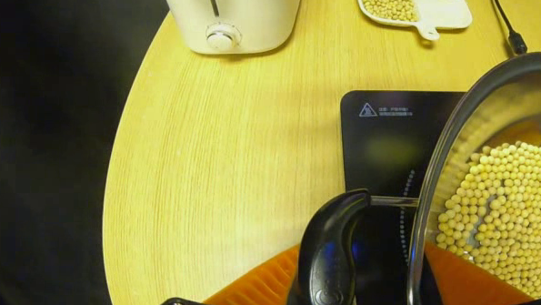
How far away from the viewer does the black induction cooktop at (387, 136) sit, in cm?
19.0 centimetres, roughly.

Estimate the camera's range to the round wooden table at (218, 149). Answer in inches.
Around 10.4 inches.

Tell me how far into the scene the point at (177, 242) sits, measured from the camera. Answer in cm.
Around 23.6 centimetres.

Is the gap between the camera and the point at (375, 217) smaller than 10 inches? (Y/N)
Y

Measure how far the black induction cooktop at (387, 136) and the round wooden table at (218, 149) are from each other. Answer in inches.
They're about 5.8 inches apart.

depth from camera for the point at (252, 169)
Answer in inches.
9.9 inches.

